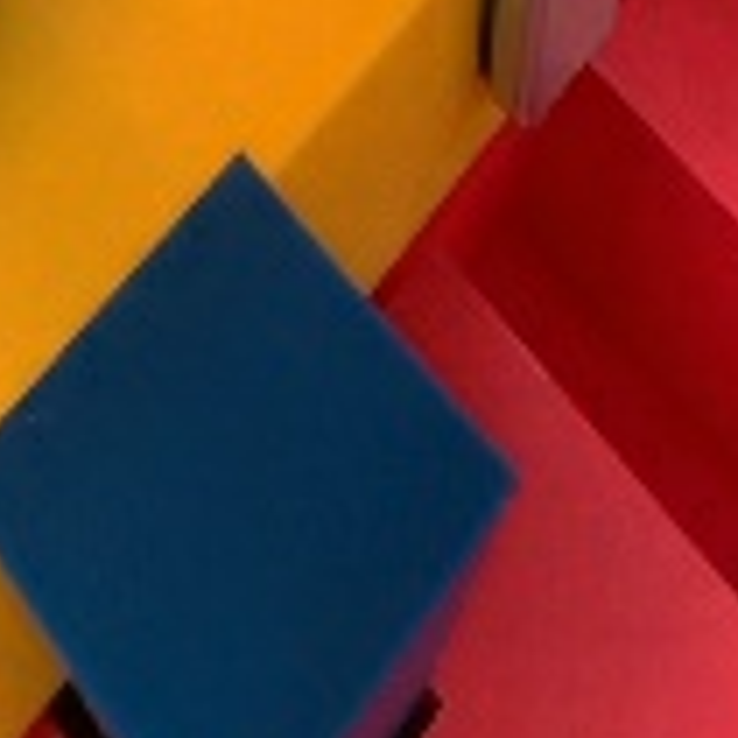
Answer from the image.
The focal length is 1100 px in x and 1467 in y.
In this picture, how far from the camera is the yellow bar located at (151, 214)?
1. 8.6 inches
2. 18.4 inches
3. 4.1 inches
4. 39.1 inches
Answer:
3.
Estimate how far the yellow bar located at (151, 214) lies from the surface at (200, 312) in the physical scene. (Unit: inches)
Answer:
0.6 inches
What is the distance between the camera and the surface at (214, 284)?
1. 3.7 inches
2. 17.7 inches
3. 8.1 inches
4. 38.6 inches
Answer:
1.
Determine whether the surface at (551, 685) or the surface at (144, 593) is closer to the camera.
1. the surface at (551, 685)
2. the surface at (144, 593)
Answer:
2.
